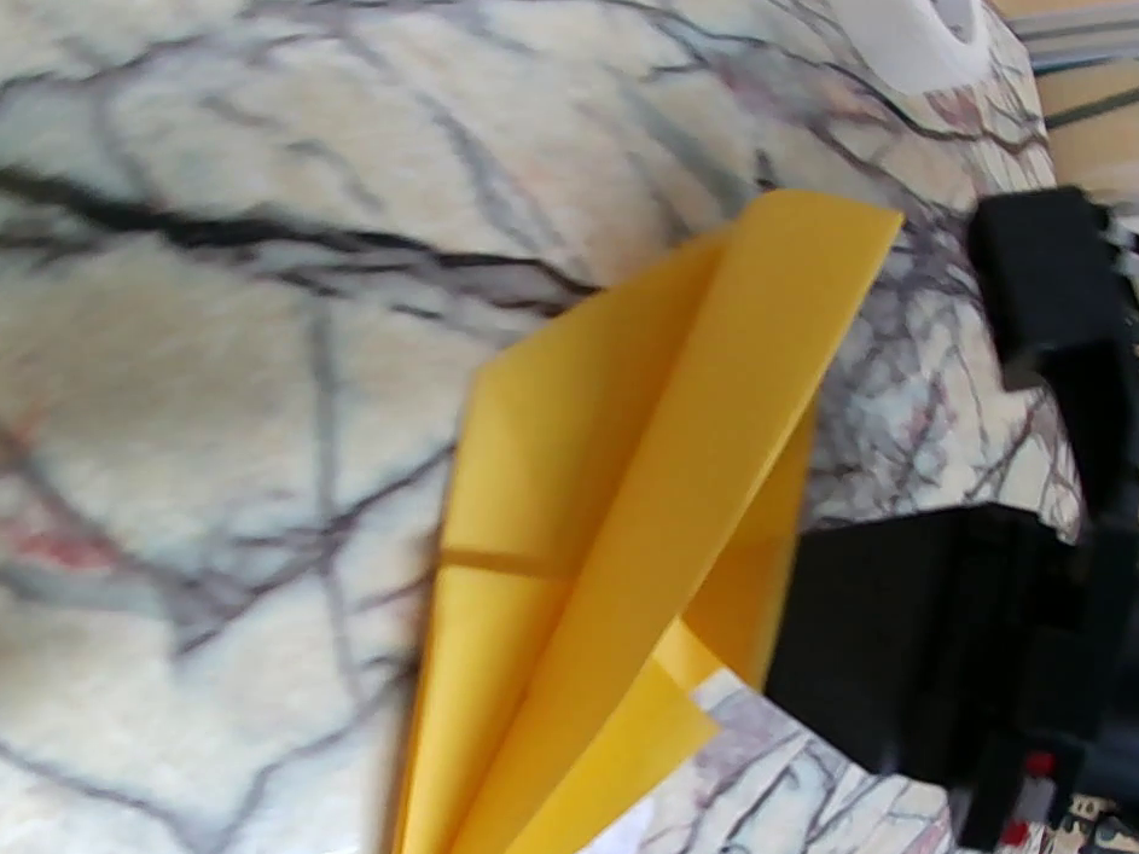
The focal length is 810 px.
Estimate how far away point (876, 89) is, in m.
0.28
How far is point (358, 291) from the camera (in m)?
0.14
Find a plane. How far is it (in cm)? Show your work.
Pixel: (608, 547)
Edges: (436, 543), (772, 644)
Size in the image = √((772 - 436)² + (644 - 543)²) = 351 px
Physical size ≈ 7.5 cm
Distance = focal length · physical size / size in the image = 810 · 7.5 / 351 = 17.3 cm
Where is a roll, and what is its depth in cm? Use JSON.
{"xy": [919, 1], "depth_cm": 23.7}
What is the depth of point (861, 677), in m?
0.16
